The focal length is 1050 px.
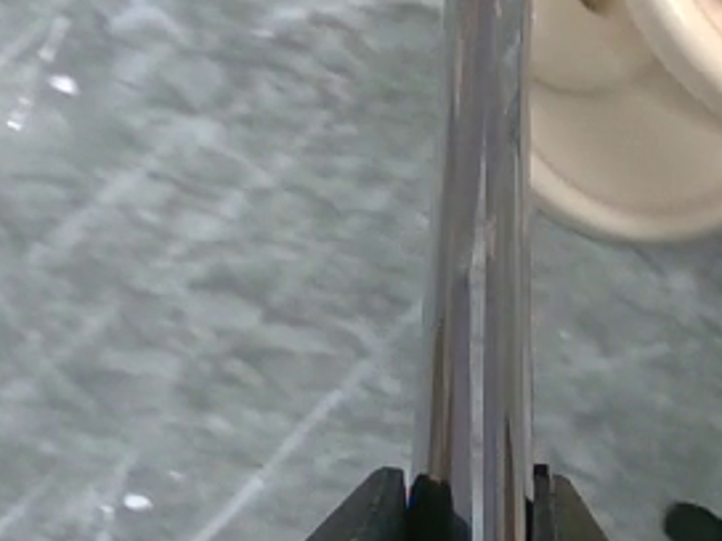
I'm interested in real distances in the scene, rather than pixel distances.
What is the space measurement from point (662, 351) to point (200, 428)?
18.6 centimetres

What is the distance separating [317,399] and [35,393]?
95 millimetres

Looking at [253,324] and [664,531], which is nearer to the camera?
[253,324]

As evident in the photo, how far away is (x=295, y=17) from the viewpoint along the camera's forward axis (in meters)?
0.387

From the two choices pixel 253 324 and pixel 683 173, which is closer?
pixel 253 324

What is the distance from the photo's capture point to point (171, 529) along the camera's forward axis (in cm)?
37.2

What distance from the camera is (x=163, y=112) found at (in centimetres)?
37.5

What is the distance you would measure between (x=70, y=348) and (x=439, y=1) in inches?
7.18

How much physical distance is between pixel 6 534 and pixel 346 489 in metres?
0.116

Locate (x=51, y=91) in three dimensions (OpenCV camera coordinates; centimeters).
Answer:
(-10.1, -5.8, 36.7)

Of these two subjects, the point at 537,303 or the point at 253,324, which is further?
the point at 537,303

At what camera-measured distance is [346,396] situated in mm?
388

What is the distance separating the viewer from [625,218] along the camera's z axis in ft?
1.318

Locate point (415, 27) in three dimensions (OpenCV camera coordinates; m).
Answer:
(0.021, -0.089, 0.397)

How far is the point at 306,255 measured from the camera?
38.5 cm

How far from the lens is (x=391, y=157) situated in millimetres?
394

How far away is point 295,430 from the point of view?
383 millimetres

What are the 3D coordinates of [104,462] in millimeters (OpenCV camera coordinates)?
(-87, 66, 368)

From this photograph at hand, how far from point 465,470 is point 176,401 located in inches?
9.84

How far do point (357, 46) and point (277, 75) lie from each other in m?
0.031

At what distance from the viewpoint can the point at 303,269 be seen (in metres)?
0.385
